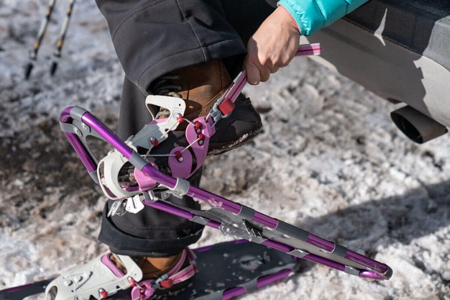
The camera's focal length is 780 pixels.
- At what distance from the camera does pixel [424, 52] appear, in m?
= 1.23
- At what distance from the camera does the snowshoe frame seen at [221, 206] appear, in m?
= 1.16
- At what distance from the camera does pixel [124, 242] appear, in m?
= 1.29
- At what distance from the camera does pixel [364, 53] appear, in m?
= 1.35
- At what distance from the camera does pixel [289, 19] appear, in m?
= 1.16
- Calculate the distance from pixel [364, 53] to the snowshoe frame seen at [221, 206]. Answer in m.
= 0.40
